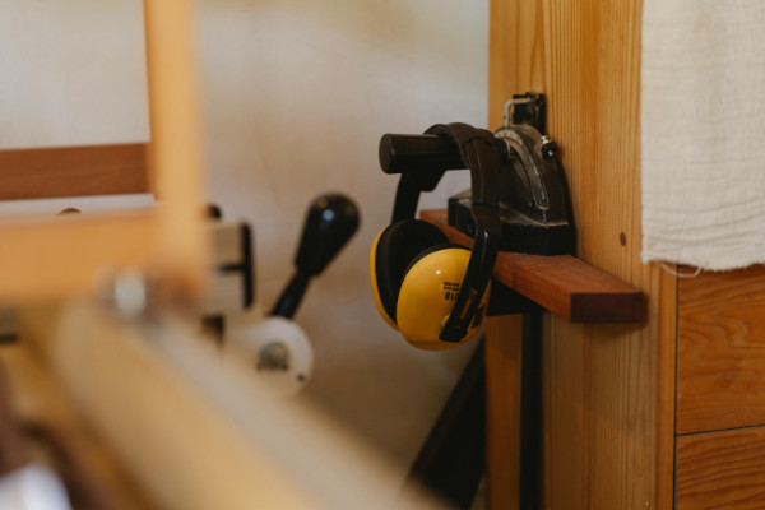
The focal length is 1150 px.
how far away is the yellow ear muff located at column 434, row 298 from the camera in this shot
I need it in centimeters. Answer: 106.3 cm
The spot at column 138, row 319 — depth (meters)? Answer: 0.696 m
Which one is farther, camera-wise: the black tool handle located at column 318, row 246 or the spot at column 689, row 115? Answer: the black tool handle located at column 318, row 246
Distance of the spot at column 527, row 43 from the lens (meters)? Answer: 1.218 m
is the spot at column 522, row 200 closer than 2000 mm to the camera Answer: yep
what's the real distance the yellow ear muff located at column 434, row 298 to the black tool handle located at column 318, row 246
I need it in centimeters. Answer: 13.8 cm
